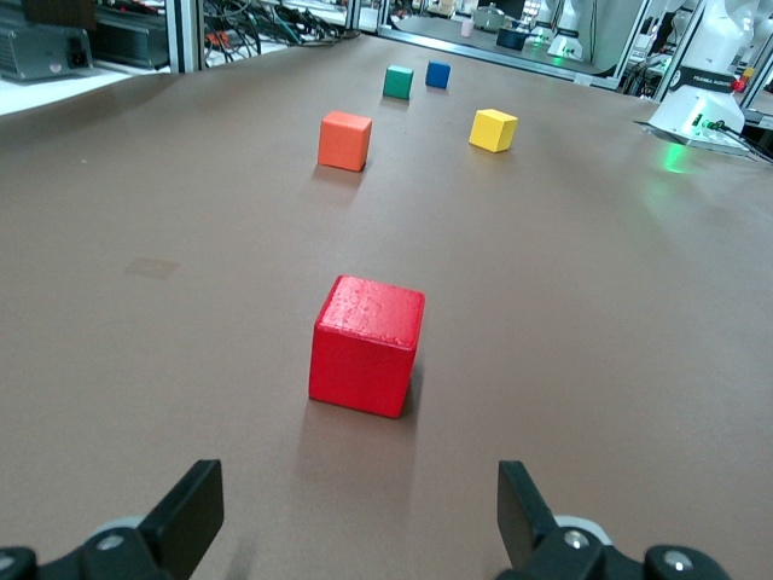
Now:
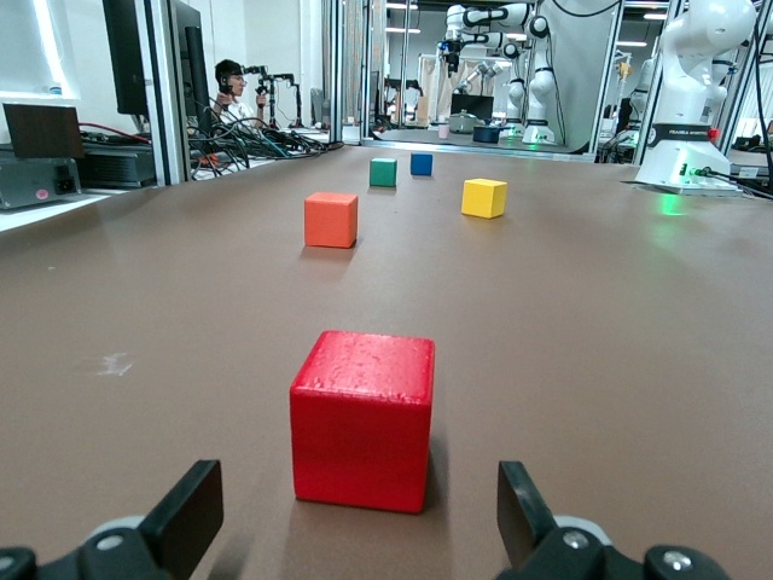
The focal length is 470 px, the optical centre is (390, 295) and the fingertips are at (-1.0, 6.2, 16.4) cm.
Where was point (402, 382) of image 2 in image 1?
[397, 328]
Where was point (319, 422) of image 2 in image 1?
[333, 350]
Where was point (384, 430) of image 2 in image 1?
[380, 362]
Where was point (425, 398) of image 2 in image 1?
[413, 344]
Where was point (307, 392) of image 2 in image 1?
[326, 327]
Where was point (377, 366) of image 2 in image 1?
[379, 312]
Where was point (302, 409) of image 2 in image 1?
[321, 340]
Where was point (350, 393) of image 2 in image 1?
[358, 333]
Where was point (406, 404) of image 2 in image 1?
[398, 347]
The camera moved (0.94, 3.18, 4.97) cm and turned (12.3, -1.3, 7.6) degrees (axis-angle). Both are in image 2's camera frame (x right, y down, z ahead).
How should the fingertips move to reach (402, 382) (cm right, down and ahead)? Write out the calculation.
Match in image 1: (397, 328)
Lens distortion: small
Corrected for the turn = (397, 328) rotated by (-12.3, 1.3, -7.6) degrees = (420, 430)
Shift in y = 430 - 382 = 48 px
Pixels from centre = 430 - 295 = 135 px
Depth = (focal length * move down - pixels from centre * move ahead) / shift = (470 * 3.18 - 135 * 4.97) / 48 = (1494.6 - 670.95) / 48 = 823.65 / 48 = 17.2 cm
Right of the camera = (x - centre x) * depth / focal length = (402 - 390) * 17.2 / 470 = 0.4 cm
Down from the camera = (y - centre y) * depth / focal length = (382 - 295) * 17.2 / 470 = 3.2 cm
From the fingertips = (right, down, depth) - fingertips = (0.4, 3.2, 17.2) - (-1.0, 6.2, 16.4) = (1.4, -3.0, 0.8) cm
Would the fingertips close on that exact spot? no
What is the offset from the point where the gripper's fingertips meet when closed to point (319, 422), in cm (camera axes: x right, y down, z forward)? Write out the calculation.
Match in image 1: (333, 350)
Lens distortion: small
Corrected for the turn = (333, 350) rotated by (-12.3, 1.3, -7.6) degrees = (356, 463)
Shift in y = 463 - 422 = 41 px
Pixels from centre = 463 - 295 = 168 px
Depth = (focal length * move down - pixels from centre * move ahead) / shift = (470 * 3.18 - 168 * 4.97) / 41 = (1494.6 - 834.96) / 41 = 659.64 / 41 = 16.1 cm
Right of the camera = (x - centre x) * depth / focal length = (319 - 390) * 16.1 / 470 = -2.4 cm
Down from the camera = (y - centre y) * depth / focal length = (422 - 295) * 16.1 / 470 = 4.4 cm
From the fingertips = (right, down, depth) - fingertips = (-2.4, 4.4, 16.1) - (-1.0, 6.2, 16.4) = (-1.4, -1.8, -0.3) cm
Would the fingertips close on that exact spot? no
